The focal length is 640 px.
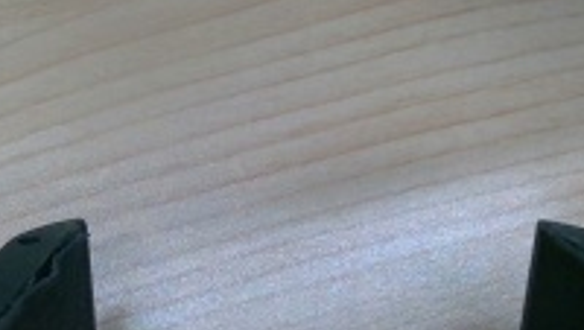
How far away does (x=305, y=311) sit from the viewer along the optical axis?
0.351ft

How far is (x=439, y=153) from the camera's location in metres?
0.128

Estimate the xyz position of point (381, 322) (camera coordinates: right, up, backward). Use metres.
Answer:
(0.015, -0.027, -0.107)

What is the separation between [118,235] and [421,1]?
0.289 feet

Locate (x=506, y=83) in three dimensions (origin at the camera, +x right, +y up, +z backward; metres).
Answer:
(0.045, 0.017, -0.139)

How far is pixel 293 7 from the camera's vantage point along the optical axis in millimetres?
149

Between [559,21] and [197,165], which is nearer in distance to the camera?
[197,165]

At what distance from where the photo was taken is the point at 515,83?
139mm

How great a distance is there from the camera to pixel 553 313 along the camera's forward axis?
0.282 ft

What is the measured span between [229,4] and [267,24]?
0.011 meters

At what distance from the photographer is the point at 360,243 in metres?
0.115

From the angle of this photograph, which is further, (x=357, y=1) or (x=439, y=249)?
(x=357, y=1)

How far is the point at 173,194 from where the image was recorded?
119 mm

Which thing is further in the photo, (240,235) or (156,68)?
(156,68)

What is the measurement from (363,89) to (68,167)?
6.2cm

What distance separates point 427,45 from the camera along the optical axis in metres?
0.144

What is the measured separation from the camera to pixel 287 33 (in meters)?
0.144

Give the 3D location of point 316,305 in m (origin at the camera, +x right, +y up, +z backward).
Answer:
(0.004, -0.024, -0.108)

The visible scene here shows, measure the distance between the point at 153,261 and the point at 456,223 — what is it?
5.6 cm

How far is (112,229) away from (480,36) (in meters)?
0.091

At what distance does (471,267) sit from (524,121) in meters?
0.037
